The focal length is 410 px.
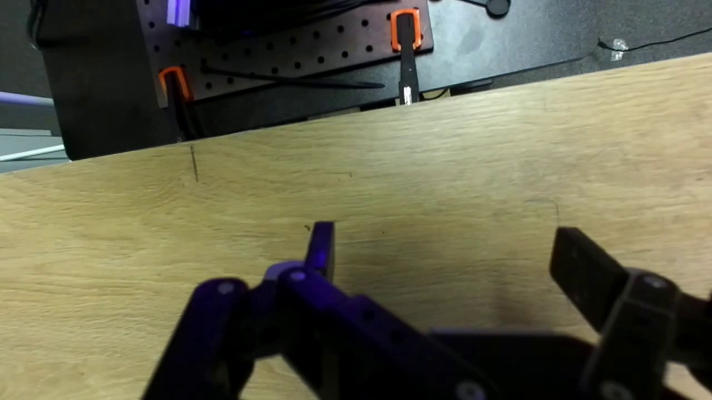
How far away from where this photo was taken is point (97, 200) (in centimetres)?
30.8

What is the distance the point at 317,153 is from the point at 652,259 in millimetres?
219

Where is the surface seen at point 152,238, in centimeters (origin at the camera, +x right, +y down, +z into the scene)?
(-15.3, 2.7, 30.3)

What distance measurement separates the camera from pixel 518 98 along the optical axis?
25.3 cm

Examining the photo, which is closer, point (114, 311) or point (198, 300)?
point (198, 300)

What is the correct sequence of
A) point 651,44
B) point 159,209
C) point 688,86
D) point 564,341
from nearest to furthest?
point 564,341, point 688,86, point 159,209, point 651,44

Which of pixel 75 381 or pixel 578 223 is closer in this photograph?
pixel 578 223

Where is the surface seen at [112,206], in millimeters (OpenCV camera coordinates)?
(-185, 4, 306)

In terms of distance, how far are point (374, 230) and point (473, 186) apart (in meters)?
0.071

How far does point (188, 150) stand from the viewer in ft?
0.958

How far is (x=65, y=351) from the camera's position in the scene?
1.071ft

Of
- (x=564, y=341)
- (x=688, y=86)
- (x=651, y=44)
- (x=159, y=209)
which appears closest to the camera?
(x=564, y=341)

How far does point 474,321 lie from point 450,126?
0.130 metres

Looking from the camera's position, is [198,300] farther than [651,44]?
No

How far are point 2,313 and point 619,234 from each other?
463mm

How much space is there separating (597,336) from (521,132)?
0.452 feet

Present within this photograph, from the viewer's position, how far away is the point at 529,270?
26.2cm

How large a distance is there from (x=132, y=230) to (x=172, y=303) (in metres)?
0.062

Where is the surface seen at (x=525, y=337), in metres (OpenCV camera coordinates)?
(0.039, 0.032, 0.095)

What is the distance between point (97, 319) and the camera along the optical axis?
0.318 m

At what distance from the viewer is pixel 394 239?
0.899ft

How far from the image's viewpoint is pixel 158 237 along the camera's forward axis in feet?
0.992

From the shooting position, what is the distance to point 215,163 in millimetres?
290
